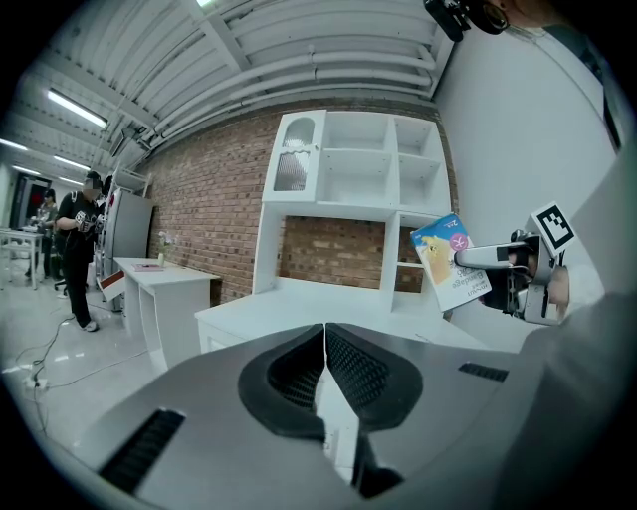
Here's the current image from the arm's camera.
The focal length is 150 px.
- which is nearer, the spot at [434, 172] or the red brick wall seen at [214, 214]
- Closer: the spot at [434, 172]
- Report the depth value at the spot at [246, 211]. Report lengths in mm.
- About 1128 millimeters from the camera.
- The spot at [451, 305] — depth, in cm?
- It's 17.1 centimeters away.
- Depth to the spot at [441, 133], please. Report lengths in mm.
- Somewhere near 909 millimeters.
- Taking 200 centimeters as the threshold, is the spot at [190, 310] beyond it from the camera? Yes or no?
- no
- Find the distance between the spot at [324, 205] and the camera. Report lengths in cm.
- 74.1 centimeters, roughly.
